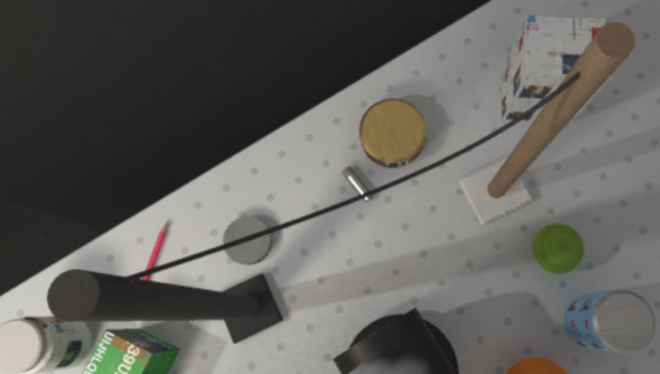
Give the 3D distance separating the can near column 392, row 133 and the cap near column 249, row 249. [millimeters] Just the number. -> 228
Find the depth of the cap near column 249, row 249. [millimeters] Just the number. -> 796
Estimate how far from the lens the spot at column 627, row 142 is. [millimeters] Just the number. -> 793
